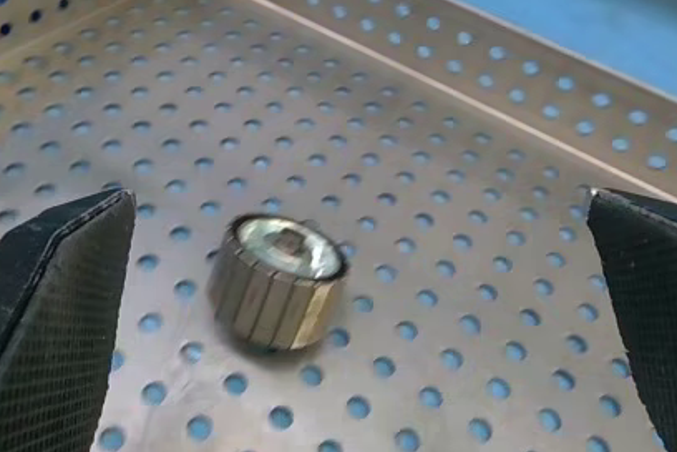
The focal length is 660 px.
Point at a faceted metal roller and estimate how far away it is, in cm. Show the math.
Location: (277, 271)
Endpoints: (251, 345), (298, 222)
Size in the image = sqrt((298 - 251)**2 + (345 - 222)**2) = 132 px
Actual size ~ 3.5 cm
Depth = focal length * actual size / size in the image = 660 * 3.5 / 132 = 17.5 cm
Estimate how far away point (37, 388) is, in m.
0.066
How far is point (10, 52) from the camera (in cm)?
25.8
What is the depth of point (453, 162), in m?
0.261
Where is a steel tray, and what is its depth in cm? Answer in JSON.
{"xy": [191, 55], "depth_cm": 28.5}
